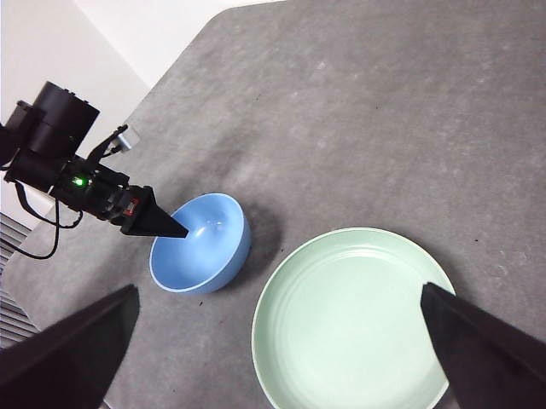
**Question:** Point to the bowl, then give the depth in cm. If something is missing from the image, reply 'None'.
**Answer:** 205,246, 52.0 cm

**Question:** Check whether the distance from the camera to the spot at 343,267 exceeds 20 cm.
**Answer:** Yes.

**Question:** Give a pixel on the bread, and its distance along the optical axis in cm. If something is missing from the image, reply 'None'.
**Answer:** None

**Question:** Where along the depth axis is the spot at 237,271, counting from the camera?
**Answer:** 45.8 cm.

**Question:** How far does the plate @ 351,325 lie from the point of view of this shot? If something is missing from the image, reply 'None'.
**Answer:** 37.9 cm.

